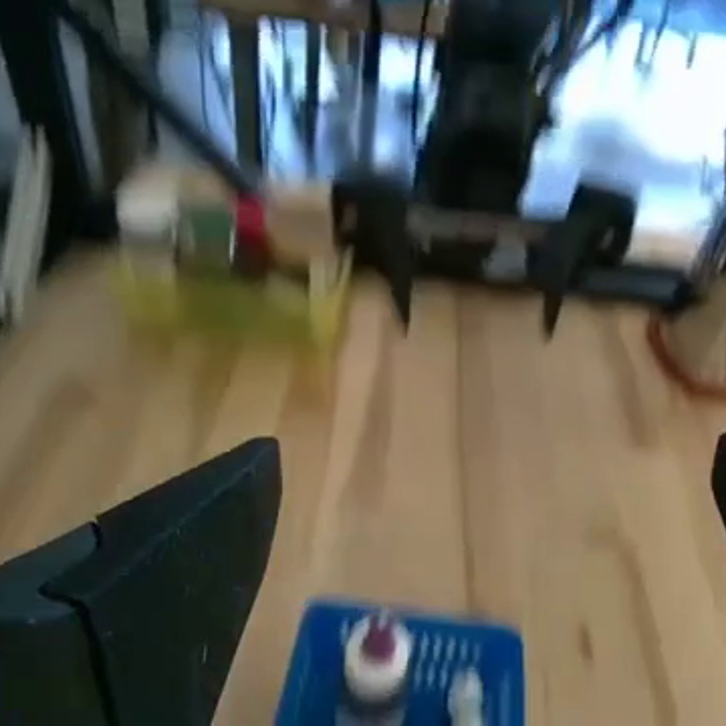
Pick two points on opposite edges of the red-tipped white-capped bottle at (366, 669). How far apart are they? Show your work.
True size ≈ 2.7 cm
Edges: (342, 666), (406, 674)
Apparent size = sqrt((406 - 342)^2 + (674 - 666)^2) = 64 px
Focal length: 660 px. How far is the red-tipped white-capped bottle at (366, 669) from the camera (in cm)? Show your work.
Depth = focal length * true size / apparent size = 660 * 2.7 / 64 = 27.8 cm
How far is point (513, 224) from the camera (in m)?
0.407
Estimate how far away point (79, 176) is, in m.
0.599
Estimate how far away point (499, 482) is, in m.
0.486
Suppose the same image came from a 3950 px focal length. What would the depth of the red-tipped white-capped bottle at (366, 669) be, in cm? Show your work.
Depth = focal length * true size / apparent size = 3950 * 2.7 / 64 = 166.6 cm
